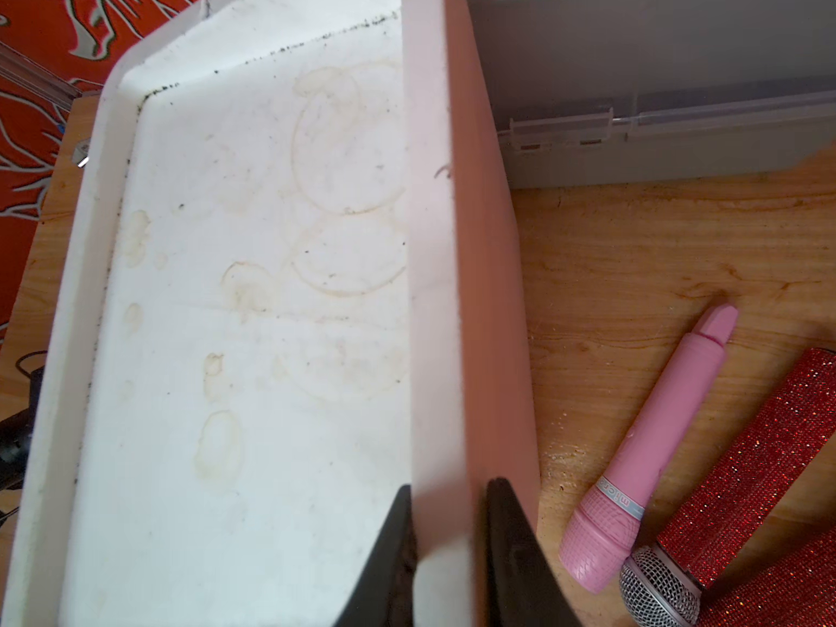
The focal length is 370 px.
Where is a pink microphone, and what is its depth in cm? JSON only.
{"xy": [600, 535], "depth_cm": 27.5}
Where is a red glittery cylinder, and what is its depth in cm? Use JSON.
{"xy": [824, 386], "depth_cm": 25.8}
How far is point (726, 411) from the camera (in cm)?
30.1
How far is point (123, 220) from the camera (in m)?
0.175
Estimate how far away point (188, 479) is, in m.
0.133
